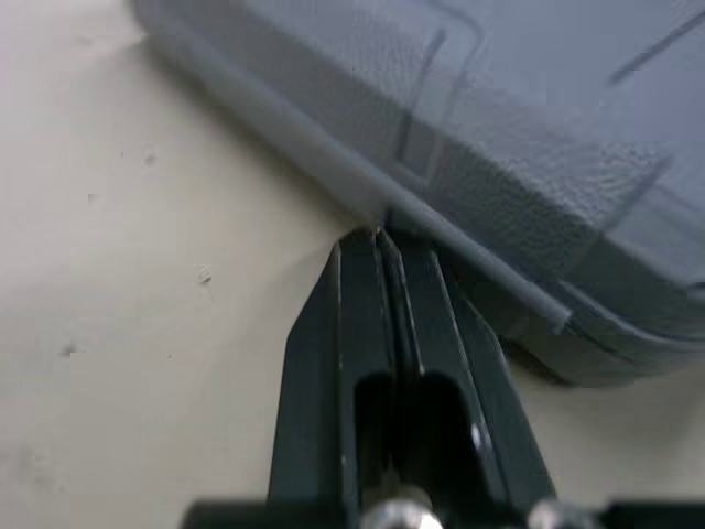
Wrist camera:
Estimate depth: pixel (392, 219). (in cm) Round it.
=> 9 cm
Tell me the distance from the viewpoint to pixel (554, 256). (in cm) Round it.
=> 7 cm
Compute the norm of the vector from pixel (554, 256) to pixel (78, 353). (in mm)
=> 98 mm
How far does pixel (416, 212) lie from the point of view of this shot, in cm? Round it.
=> 8 cm
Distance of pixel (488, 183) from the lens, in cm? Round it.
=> 7 cm
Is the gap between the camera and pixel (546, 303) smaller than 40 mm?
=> No
